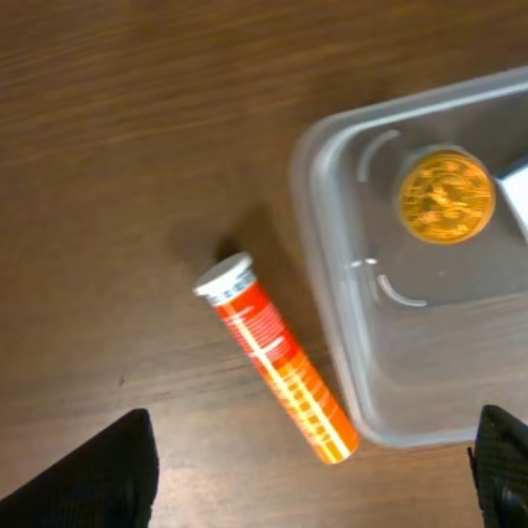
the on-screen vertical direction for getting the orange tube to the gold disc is up
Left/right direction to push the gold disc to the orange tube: left.
